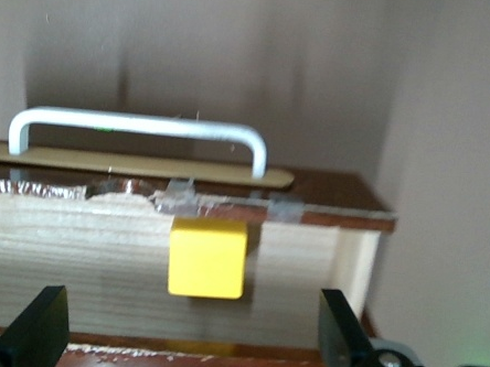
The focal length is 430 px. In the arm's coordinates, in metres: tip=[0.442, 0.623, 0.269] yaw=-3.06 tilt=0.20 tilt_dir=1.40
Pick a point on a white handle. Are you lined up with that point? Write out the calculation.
White handle: pixel (182, 128)
Where the gripper would land: (213, 199)
Error right in the picture ≈ -0.020 m
Error up in the picture ≈ 0.034 m
Picture right, in the arm's axes = (cos(yaw), sin(yaw)) = (cos(-3.06), sin(-3.06)) = (-0.997, -0.082)
Picture up, in the arm's axes = (-sin(yaw), cos(yaw)) = (0.082, -0.997)
Move = error right × picture right + error up × picture up = -0.020 × (-0.997, -0.082) + 0.034 × (0.082, -0.997) = (0.023, -0.032) m
Target = tip + move = (0.442, 0.623) + (0.023, -0.032) = (0.465, 0.591) m
Distance to move = √(0.023² + (-0.032)²) = 0.039 m
Lined up (within 0.02 m)? 0.039 ≥ 0.02, so no
